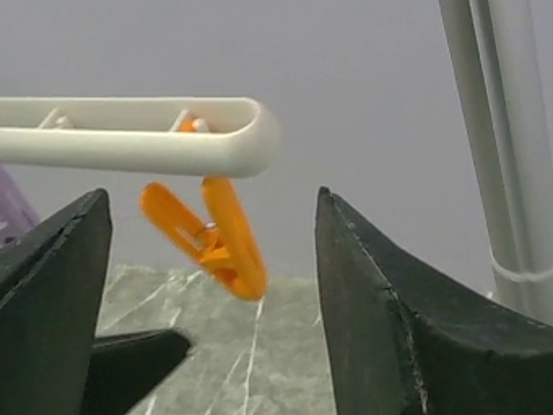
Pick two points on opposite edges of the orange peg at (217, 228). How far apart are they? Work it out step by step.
Physical size ≈ 2.5 cm
Opposite edges: (190, 256), (240, 206)
Size in pixels = √((240 - 190)² + (256 - 206)²) = 71 px
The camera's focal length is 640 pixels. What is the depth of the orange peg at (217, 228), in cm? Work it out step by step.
Distance = focal length × physical size / size in pixels = 640 × 2.5 / 71 = 22.5 cm
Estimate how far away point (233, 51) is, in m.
0.583
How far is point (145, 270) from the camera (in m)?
0.801
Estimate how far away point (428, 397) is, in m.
0.062
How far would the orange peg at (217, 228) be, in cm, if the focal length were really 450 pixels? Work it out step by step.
Distance = focal length × physical size / size in pixels = 450 × 2.5 / 71 = 15.8 cm
